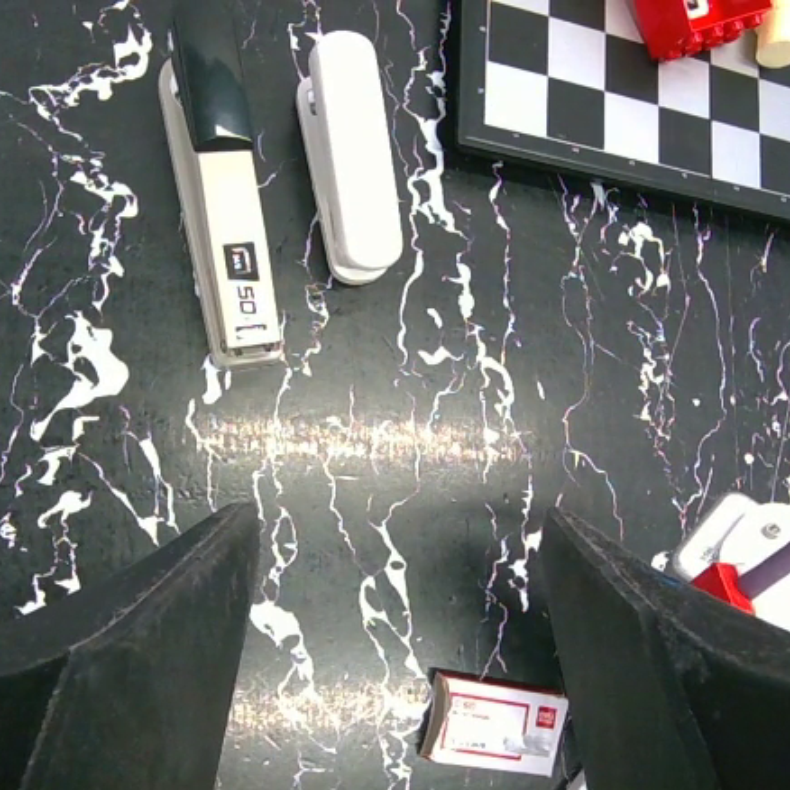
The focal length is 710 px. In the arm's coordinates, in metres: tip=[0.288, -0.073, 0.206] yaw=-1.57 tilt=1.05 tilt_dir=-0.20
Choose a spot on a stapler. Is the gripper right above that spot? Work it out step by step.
Stapler: at (338, 98)
Spot straight below the gripper: (266, 533)
Offset right in the image ≈ 0.017 m
Offset up in the image ≈ 0.191 m
Image right, in the arm's axes = (cos(yaw), sin(yaw)) = (cos(-1.57), sin(-1.57)) = (0.001, -1.000)
Image up, in the arm's axes = (-sin(yaw), cos(yaw)) = (1.000, 0.001)
Move = offset right · image right + offset up · image up = 0.017 · (0.001, -1.000) + 0.191 · (1.000, 0.001) = (0.191, -0.017) m
Goal = tip + move = (0.288, -0.073) + (0.191, -0.017) = (0.479, -0.090) m
Distance to move = √(0.191² + (-0.017)²) = 0.192 m
Lined up (within 0.02 m)? 0.192 ≥ 0.02, so no
